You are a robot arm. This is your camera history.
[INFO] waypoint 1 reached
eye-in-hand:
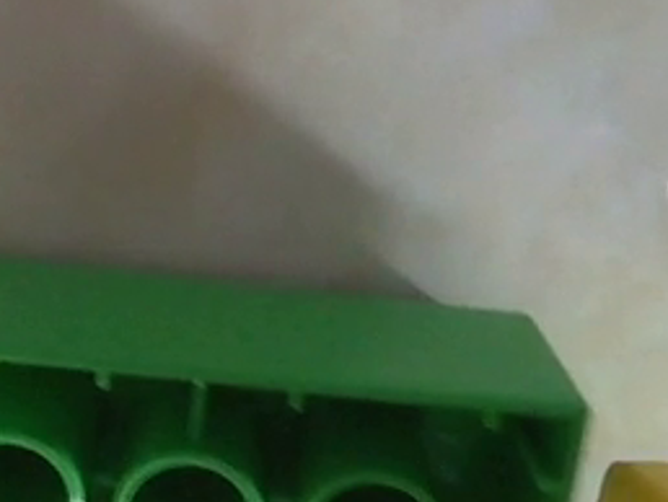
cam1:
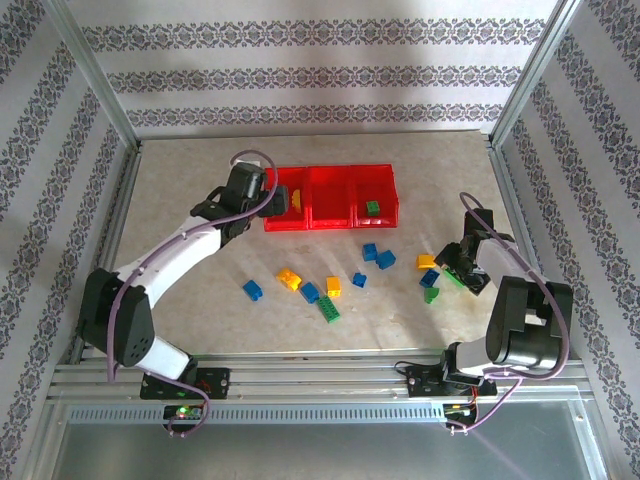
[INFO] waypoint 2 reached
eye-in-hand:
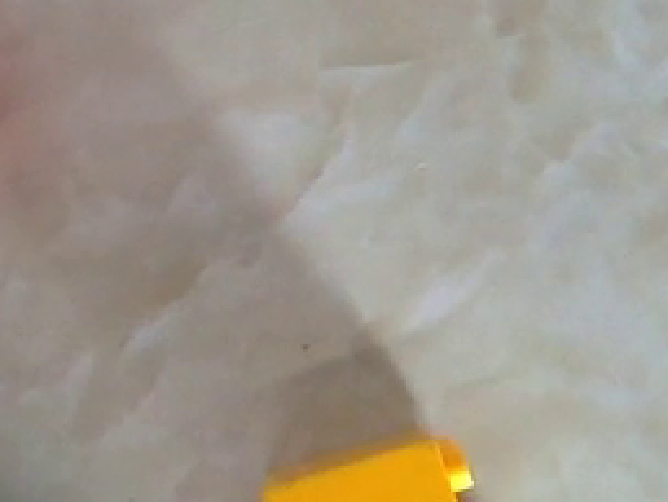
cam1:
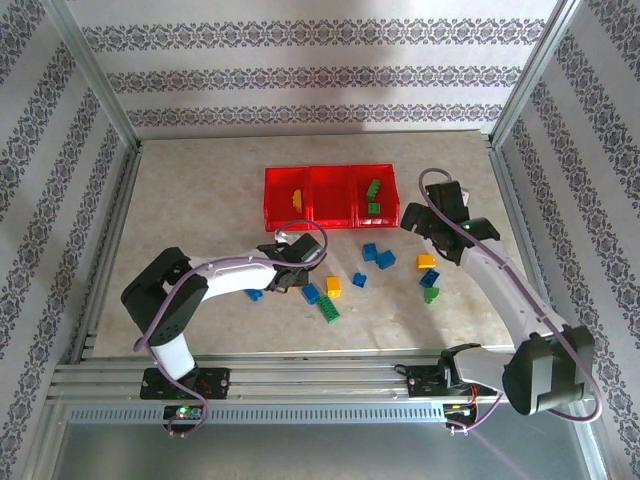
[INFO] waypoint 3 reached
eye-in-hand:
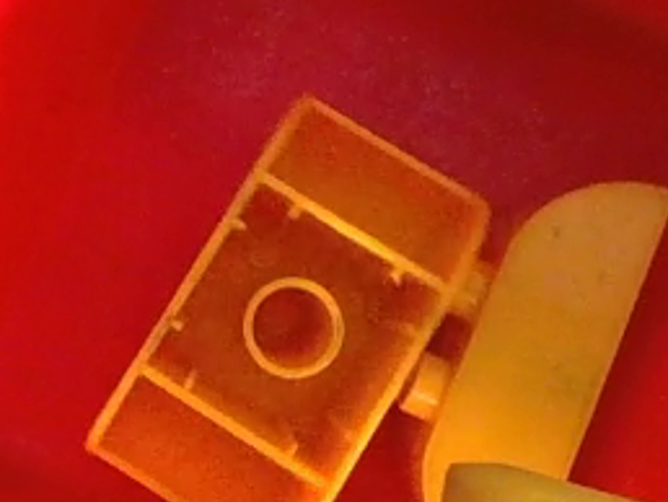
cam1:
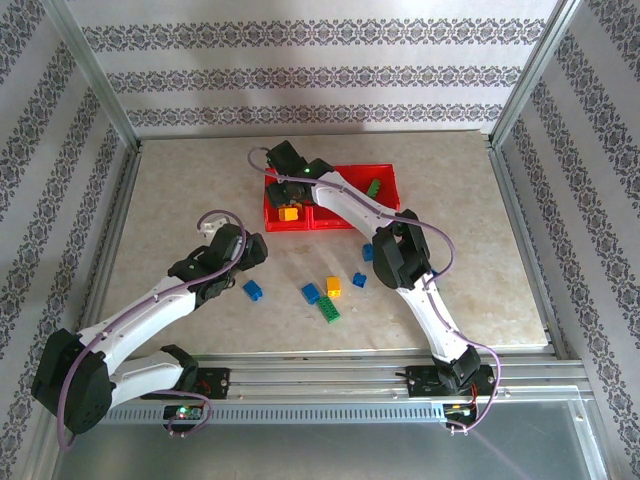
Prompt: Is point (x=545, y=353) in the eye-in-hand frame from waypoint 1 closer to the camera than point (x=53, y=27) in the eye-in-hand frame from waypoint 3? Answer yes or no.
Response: yes

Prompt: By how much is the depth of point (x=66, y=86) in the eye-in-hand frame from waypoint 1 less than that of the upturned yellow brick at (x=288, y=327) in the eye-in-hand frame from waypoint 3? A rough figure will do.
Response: 64 millimeters

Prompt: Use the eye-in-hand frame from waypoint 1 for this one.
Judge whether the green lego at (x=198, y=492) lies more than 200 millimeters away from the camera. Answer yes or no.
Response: no

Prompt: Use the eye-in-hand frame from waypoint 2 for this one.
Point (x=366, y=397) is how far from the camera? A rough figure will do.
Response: 253 millimeters

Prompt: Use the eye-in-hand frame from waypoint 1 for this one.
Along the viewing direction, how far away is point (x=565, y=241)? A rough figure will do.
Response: 108 millimeters

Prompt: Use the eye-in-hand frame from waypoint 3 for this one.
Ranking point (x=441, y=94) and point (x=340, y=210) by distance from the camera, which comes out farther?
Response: point (x=441, y=94)

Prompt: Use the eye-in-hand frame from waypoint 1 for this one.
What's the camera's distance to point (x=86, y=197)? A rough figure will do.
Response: 103 millimeters

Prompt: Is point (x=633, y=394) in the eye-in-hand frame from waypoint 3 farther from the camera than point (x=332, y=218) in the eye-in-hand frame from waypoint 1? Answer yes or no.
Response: yes

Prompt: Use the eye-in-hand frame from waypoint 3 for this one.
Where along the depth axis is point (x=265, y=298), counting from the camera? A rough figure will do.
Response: 161 millimeters

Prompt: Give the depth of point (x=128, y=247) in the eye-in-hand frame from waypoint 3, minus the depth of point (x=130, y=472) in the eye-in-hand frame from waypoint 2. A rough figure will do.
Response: -70 millimeters

